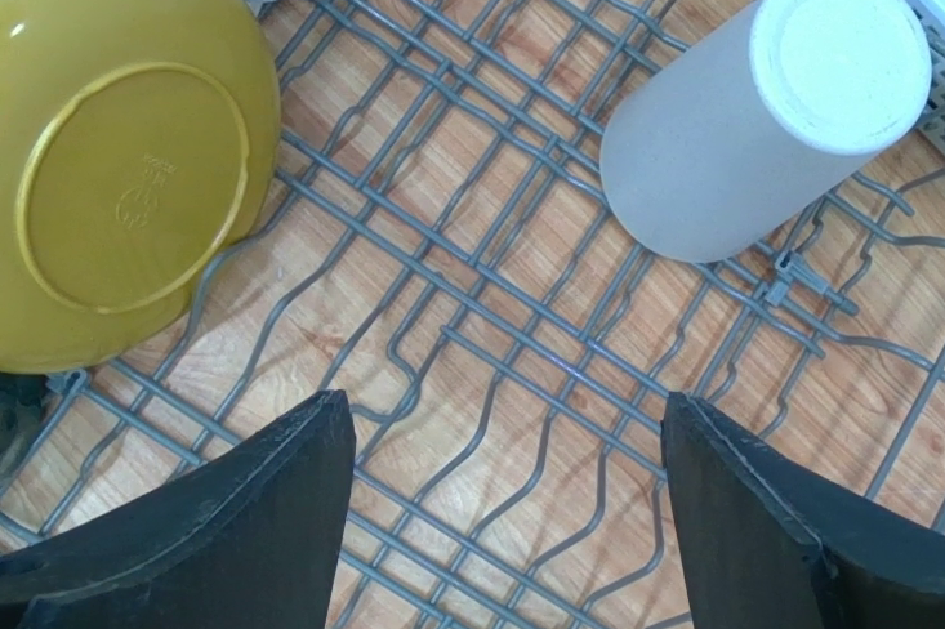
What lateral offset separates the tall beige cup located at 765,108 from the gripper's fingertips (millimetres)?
76 mm to the right
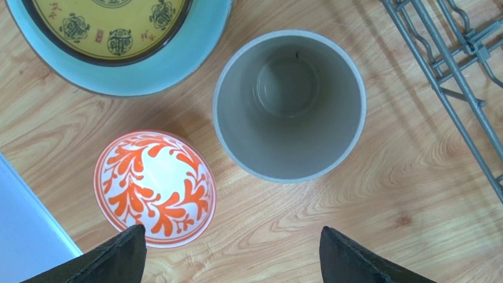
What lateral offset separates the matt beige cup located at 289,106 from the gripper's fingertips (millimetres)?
50 mm to the right
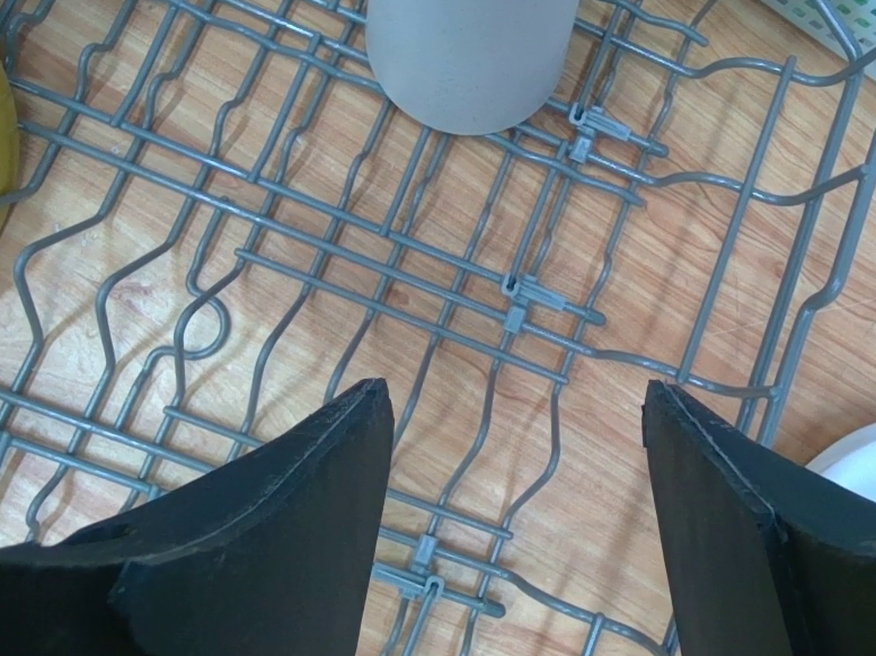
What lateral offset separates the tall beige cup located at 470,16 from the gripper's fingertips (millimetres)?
16 mm to the left
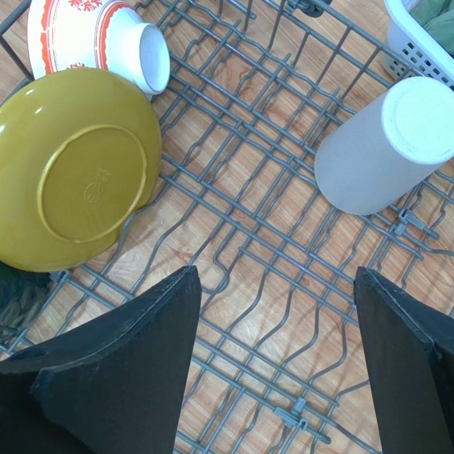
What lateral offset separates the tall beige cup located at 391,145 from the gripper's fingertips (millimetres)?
71 mm to the right
